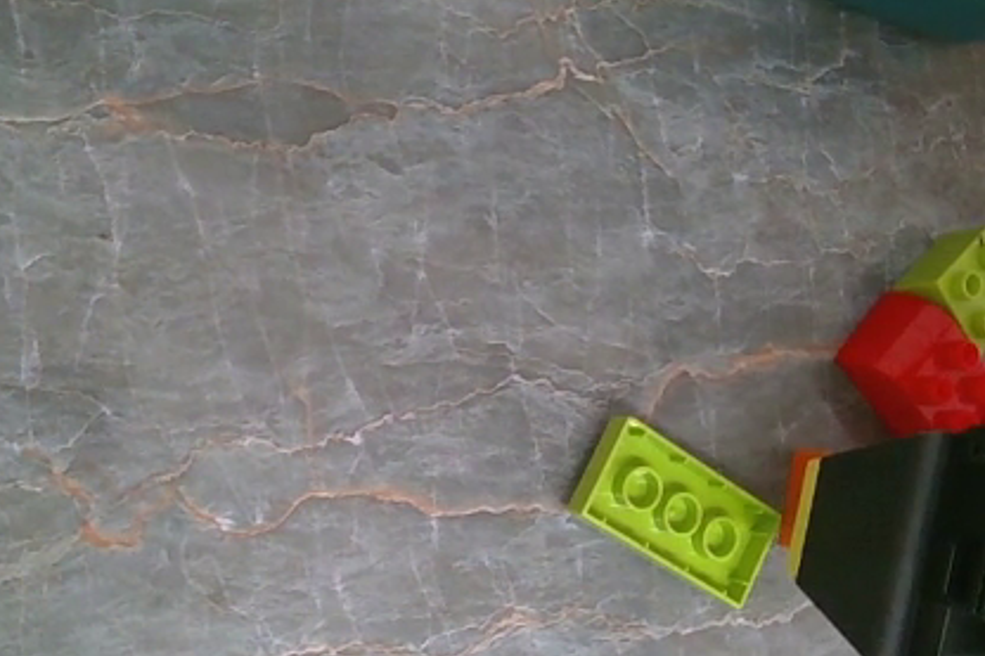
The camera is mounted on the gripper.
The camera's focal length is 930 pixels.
Looking at the green brick at x=645, y=491, how wide is it, in centimeters? Format: JSON -> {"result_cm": 3.1}
